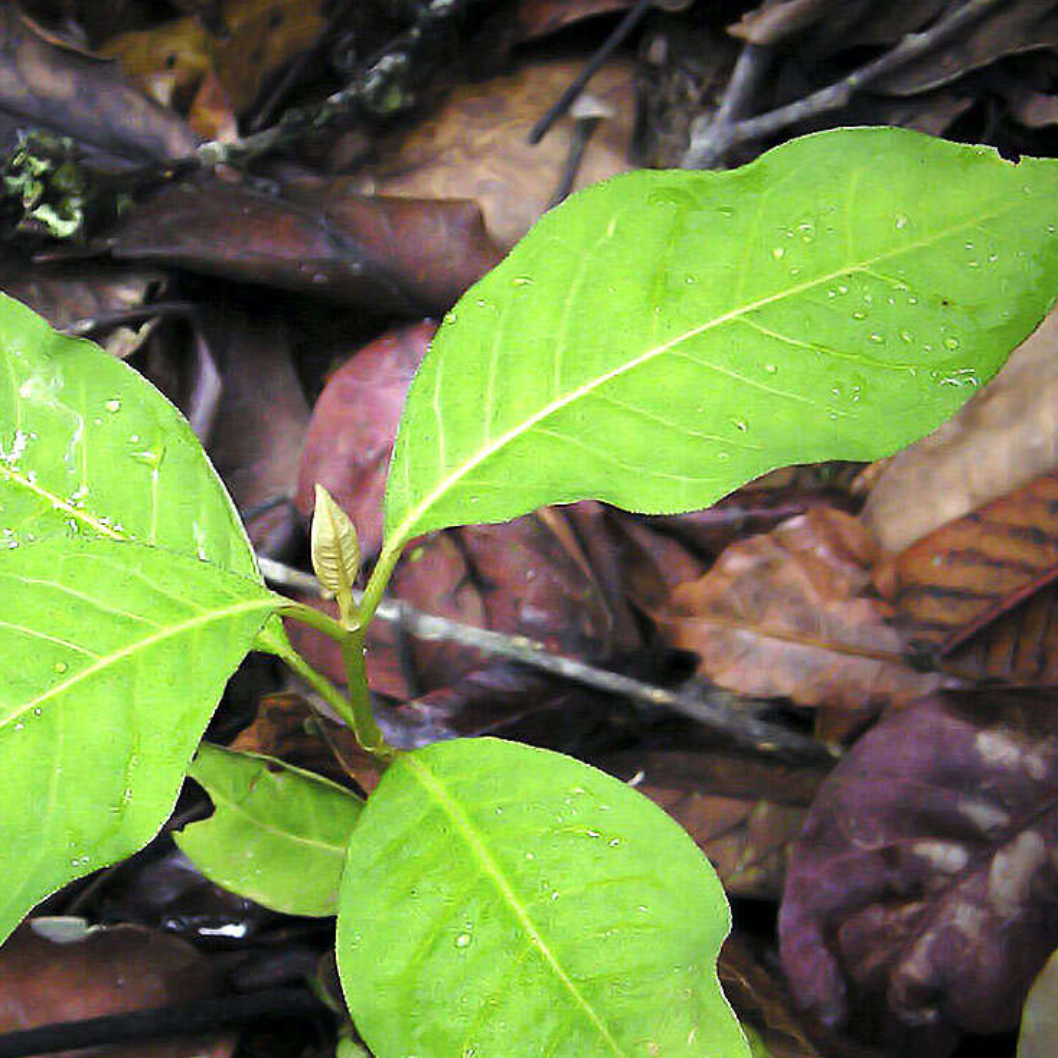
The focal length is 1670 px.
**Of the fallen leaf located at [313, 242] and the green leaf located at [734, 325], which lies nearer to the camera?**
The green leaf.

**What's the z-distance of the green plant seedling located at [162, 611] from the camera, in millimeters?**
189 millimeters.

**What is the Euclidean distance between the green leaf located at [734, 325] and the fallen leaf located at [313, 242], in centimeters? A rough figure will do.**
10 centimeters.

